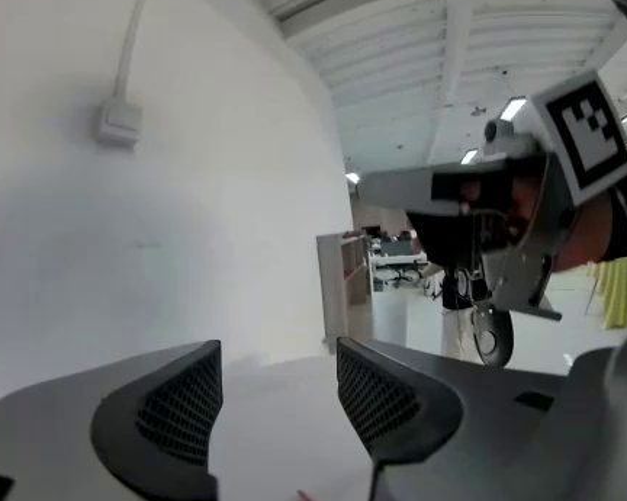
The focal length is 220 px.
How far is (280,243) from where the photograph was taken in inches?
34.60

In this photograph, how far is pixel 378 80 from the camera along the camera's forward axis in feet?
6.125

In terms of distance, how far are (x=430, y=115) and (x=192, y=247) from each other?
135.50 inches

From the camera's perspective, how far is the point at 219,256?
1.879 feet

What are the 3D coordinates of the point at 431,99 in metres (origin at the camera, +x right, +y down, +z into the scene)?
(1.538, -1.835, 2.264)

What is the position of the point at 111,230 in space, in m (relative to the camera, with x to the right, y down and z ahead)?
(-0.377, -0.033, 0.306)

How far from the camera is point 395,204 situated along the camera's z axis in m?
0.164

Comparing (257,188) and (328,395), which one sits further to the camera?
(257,188)

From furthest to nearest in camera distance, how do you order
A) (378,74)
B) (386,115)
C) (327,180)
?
(386,115) > (378,74) > (327,180)

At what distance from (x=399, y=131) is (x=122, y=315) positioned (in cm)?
388.1

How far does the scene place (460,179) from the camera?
0.430 feet

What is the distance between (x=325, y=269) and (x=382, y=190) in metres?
1.073

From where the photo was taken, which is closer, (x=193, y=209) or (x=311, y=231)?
(x=193, y=209)

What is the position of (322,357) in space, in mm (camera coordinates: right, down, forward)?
(29, 279, 546)

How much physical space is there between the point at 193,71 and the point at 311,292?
3.441 ft

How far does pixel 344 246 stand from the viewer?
1.445 meters

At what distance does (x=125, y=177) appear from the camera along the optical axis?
1.079 ft

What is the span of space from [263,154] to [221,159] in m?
0.251

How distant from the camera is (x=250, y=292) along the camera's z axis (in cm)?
68.3

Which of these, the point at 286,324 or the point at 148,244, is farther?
the point at 286,324

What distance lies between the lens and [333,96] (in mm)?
2062

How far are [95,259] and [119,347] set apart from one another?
0.178 m

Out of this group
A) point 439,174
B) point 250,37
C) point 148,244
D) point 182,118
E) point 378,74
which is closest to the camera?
point 439,174
